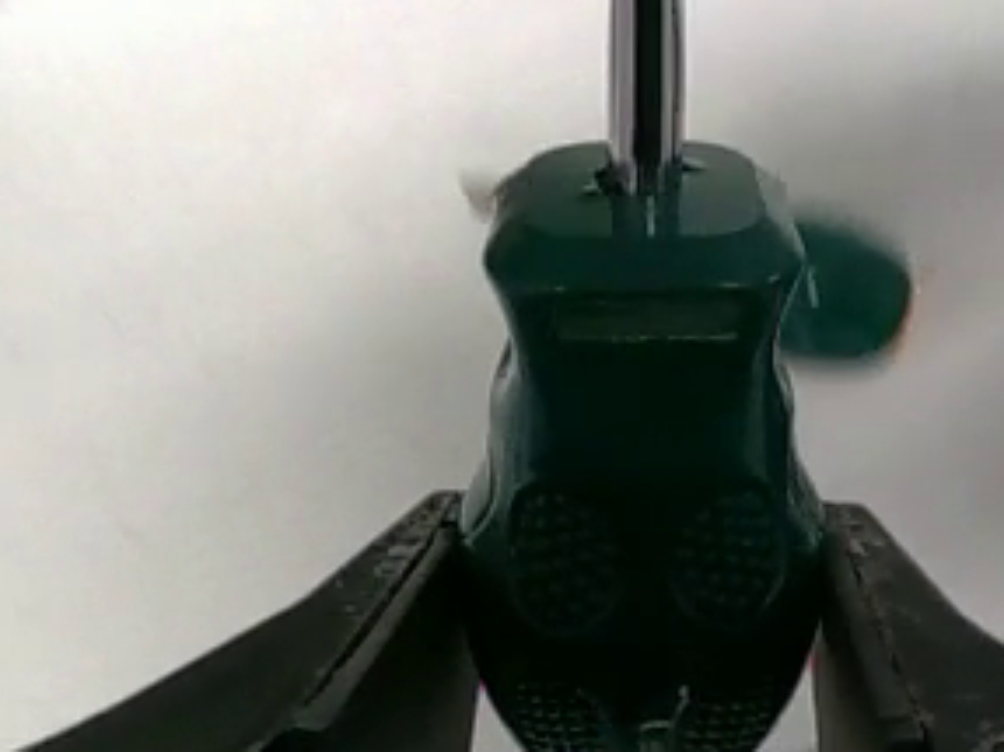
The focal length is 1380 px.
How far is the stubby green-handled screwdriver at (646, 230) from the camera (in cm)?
11.8
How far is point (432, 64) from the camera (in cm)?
29.0
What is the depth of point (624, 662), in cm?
12.3
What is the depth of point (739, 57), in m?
0.305
